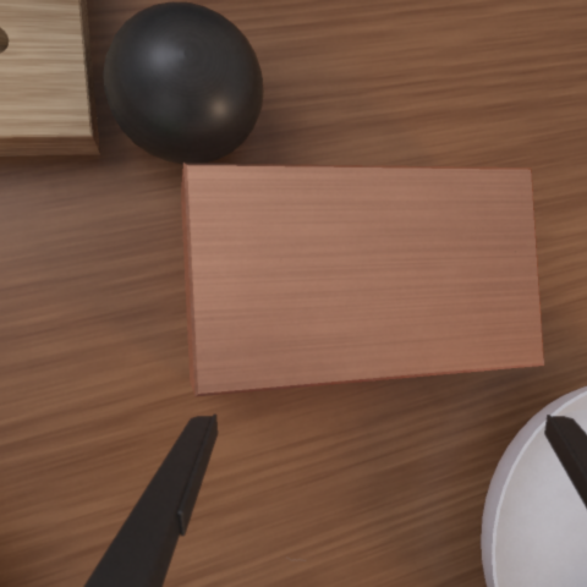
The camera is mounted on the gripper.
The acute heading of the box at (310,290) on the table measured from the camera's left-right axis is 3°.
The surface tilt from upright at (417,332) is 90°.
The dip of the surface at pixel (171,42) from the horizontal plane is 11°.
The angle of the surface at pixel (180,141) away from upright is 28°.
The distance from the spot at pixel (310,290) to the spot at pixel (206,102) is 54 millimeters.
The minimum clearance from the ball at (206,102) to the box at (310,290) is 5 millimeters.
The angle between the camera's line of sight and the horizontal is 78°.
